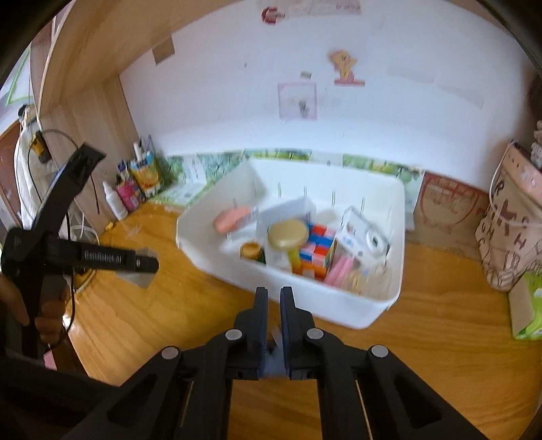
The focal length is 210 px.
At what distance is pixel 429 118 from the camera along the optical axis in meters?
0.224

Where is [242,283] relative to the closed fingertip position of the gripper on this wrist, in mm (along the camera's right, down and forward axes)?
(-45, 25, 154)

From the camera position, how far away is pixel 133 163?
49.1 centimetres

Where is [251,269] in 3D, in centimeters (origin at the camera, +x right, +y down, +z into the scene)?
(-2.5, 3.4, 23.0)

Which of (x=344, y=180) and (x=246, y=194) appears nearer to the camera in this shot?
(x=344, y=180)

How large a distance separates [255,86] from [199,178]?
0.324 metres

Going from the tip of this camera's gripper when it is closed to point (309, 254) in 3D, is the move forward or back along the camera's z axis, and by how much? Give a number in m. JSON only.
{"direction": "forward", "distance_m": 0.130}

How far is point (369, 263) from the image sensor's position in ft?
0.891

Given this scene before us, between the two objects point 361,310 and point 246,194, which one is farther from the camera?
point 246,194

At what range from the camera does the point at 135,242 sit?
1.412 feet

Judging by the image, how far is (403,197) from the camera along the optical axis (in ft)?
0.861

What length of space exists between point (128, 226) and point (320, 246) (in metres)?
0.525

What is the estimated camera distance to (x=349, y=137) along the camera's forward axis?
322 millimetres

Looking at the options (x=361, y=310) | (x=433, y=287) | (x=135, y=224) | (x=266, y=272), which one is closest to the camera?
(x=361, y=310)

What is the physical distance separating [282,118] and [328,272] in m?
0.290

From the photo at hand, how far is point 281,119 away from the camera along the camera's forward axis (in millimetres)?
350

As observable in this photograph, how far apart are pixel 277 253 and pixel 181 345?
0.189 m

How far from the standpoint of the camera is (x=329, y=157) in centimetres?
36.5

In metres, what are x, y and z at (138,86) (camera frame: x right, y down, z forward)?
(-0.399, -0.449, 0.387)

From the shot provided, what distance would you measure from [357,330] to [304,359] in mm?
204

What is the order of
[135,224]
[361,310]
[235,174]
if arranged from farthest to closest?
[135,224]
[235,174]
[361,310]

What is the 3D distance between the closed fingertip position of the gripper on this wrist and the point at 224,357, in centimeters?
7.2

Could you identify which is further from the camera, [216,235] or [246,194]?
[246,194]

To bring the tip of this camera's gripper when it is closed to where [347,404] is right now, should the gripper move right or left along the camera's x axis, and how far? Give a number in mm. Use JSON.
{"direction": "right", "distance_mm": 18}

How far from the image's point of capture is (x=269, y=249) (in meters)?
0.276

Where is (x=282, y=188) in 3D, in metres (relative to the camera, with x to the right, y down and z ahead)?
(0.016, -0.108, 0.439)

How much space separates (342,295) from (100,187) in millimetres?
682
